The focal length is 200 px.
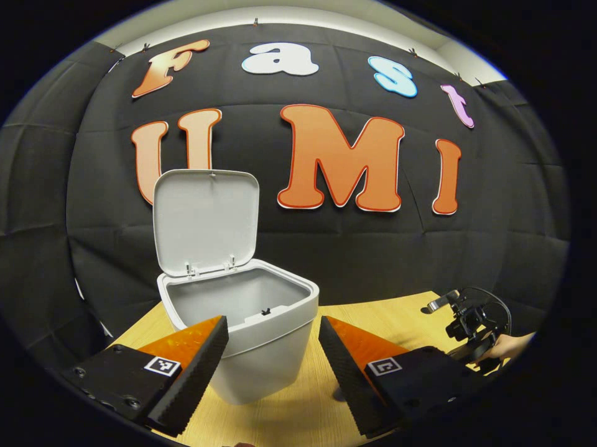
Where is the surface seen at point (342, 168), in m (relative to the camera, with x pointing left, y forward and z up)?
(-0.122, 0.508, 0.167)

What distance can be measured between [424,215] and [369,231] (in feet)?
0.723

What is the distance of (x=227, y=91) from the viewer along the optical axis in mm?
439

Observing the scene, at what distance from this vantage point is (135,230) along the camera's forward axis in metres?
0.513

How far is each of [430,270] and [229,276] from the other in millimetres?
752

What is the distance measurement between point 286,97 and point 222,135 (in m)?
0.221

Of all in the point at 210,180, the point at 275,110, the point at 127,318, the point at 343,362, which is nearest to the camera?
the point at 343,362

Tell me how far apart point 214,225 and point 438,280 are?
35.74 inches

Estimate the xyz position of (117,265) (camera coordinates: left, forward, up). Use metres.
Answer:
(0.686, 0.512, -0.184)

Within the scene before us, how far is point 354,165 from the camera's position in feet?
1.663

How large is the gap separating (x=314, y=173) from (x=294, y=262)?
0.301 metres

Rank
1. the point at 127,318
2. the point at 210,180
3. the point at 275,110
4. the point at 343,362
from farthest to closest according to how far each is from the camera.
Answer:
the point at 127,318, the point at 275,110, the point at 210,180, the point at 343,362

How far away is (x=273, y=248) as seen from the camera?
22.55 inches

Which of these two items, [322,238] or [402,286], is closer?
[322,238]

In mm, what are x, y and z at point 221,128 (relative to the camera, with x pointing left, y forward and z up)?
(202, 461, 302)

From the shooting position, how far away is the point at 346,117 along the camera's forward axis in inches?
18.64

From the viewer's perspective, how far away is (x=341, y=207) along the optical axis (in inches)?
21.64

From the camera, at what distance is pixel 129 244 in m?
0.512

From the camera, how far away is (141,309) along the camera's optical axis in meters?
0.588

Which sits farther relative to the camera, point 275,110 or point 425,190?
point 425,190

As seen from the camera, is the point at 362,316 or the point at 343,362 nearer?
the point at 343,362

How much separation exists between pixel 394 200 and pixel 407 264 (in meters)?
0.284

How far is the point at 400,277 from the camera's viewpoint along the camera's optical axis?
66.3 cm
